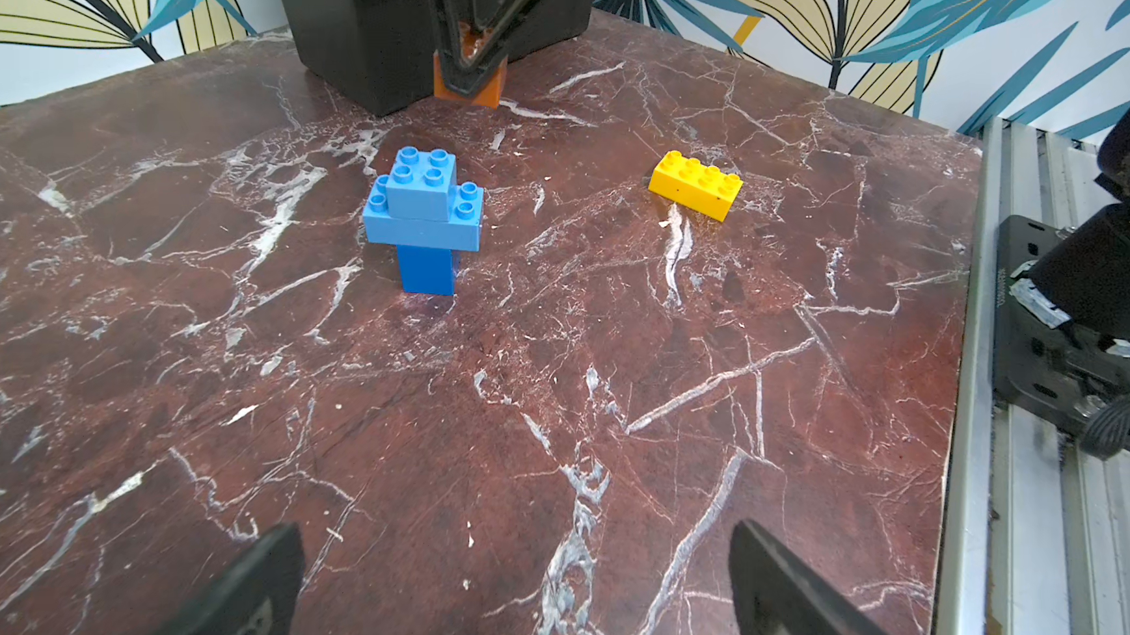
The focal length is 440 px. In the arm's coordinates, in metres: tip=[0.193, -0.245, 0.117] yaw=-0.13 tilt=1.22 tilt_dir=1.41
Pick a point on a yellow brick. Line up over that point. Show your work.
Yellow brick: at (695, 184)
Spot straight below the gripper: (491, 623)
Offset right in the picture ≈ 0.150 m
Offset up in the picture ≈ 0.263 m
Picture right, in the arm's axes = (cos(yaw), sin(yaw)) = (cos(-0.13), sin(-0.13)) = (0.992, -0.130)
Picture up, in the arm's axes = (-sin(yaw), cos(yaw)) = (0.130, 0.992)
Move = offset right * picture right + offset up * picture up = 0.150 * (0.992, -0.130) + 0.263 * (0.130, 0.992) = (0.183, 0.241) m
Target = tip + move = (0.193, -0.245) + (0.183, 0.241) = (0.376, -0.004) m
Distance to move = sqrt(0.183^2 + 0.241^2) = 0.303 m
Lined up to begin with (within 0.02 m)? 0.303 >= 0.02, so no
